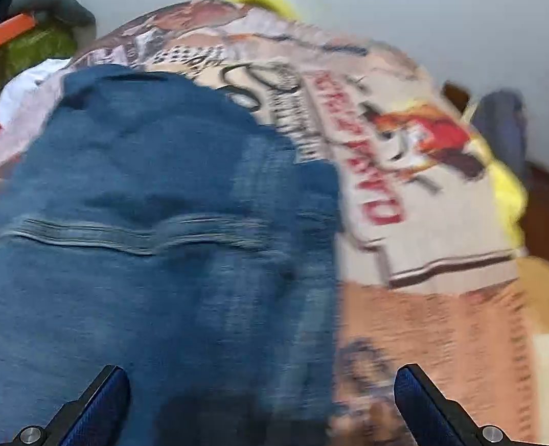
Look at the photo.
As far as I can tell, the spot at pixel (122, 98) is 0.162 m from the camera.
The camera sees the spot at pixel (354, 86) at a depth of 0.369 m.
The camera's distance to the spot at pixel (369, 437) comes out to 0.146 m.
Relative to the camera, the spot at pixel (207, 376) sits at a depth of 0.105 m.
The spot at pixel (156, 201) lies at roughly 0.138 m from the camera.
